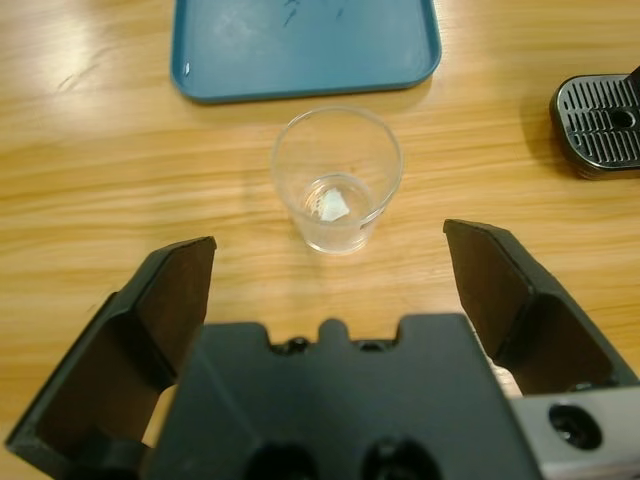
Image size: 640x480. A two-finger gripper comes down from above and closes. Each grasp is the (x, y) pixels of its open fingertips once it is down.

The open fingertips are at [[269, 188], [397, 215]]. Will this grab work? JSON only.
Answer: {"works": true}

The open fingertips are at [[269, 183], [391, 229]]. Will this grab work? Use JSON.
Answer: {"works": true}

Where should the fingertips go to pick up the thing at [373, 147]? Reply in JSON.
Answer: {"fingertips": [[281, 206], [388, 224]]}

